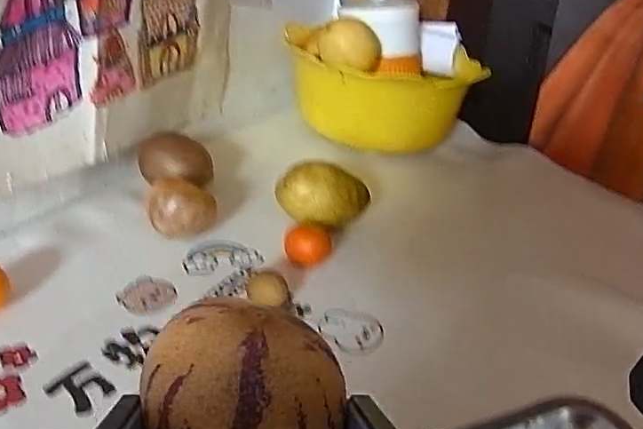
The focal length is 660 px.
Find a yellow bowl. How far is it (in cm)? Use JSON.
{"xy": [363, 111], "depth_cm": 61.9}
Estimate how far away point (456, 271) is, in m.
0.49
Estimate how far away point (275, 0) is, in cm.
67.0
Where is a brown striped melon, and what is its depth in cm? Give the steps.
Pixel: (240, 384)
Opposite edges: (141, 396), (344, 404)
Apparent size = sqrt((344 - 141)^2 + (404 - 396)^2) = 203 px
Real size ≈ 4.4 cm
Depth = focal length * real size / apparent size = 660 * 4.4 / 203 = 14.3 cm
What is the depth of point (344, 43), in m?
0.58
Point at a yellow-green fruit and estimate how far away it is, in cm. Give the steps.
Pixel: (314, 192)
Opposite edges: (276, 186), (370, 202)
Apparent size = sqrt((370 - 276)^2 + (202 - 186)^2) = 95 px
Real size ≈ 7.6 cm
Depth = focal length * real size / apparent size = 660 * 7.6 / 95 = 52.8 cm
